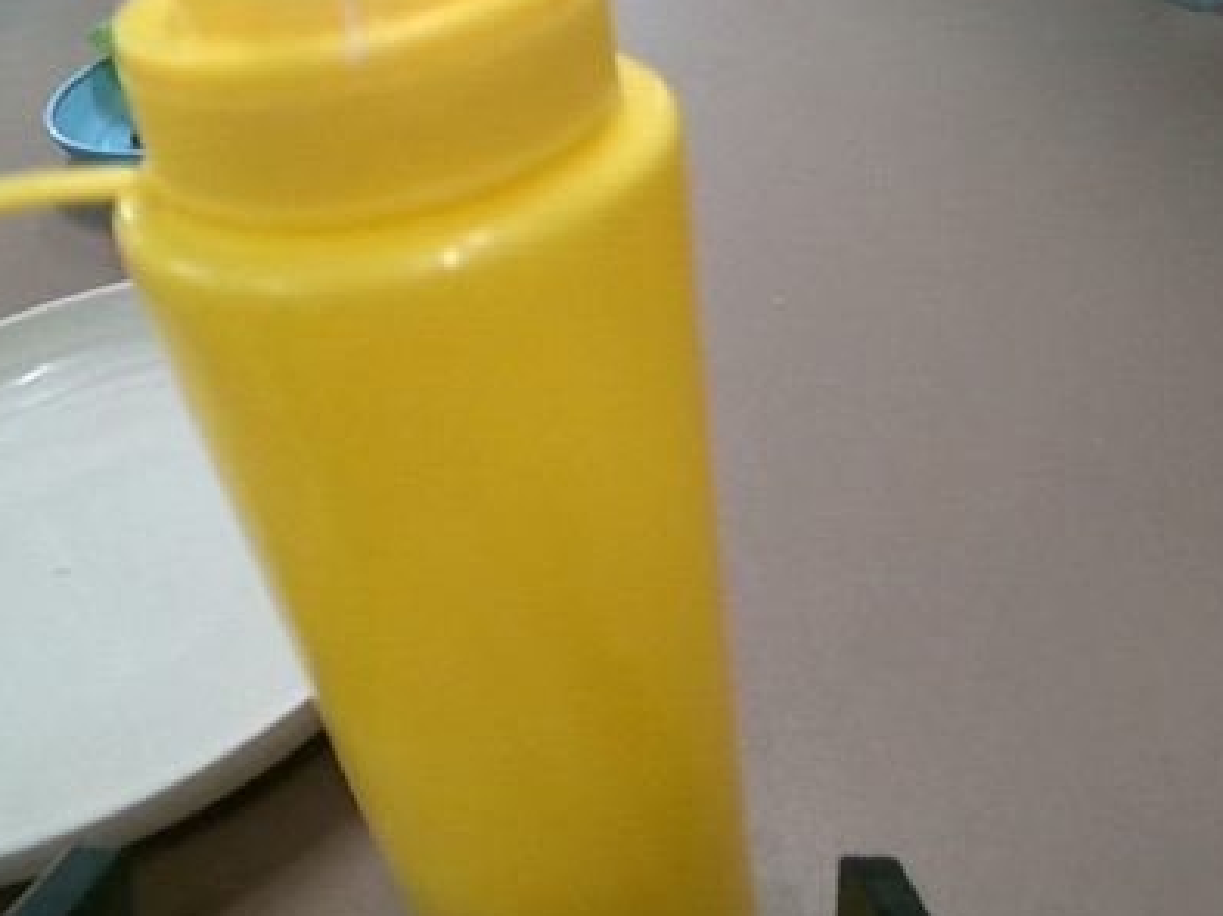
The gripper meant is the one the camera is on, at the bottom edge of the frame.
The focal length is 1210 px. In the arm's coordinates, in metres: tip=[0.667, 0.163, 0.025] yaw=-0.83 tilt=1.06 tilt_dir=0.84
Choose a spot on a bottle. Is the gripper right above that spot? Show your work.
Bottle: pixel (405, 243)
Spot straight below the gripper: (497, 880)
Offset right in the picture ≈ 0.016 m (measured parallel to the ground, though from here the point appears left of the landing spot)
Offset up in the picture ≈ -0.020 m (measured parallel to the ground, though from here the point appears above the landing spot)
Picture right, in the arm's axes = (cos(yaw), sin(yaw)) = (cos(-0.83), sin(-0.83)) = (0.675, -0.738)
Picture up, in the arm's axes = (-sin(yaw), cos(yaw)) = (0.738, 0.675)
Move = offset right × picture right + offset up × picture up = 0.016 × (0.675, -0.738) + (-0.020) × (0.738, 0.675) = (-0.004, -0.025) m
Target = tip + move = (0.667, 0.163) + (-0.004, -0.025) = (0.663, 0.138) m
Distance to move = √((-0.004)² + (-0.025)²) = 0.025 m
Lined up (within 0.02 m)? 0.025 ≥ 0.02, so no
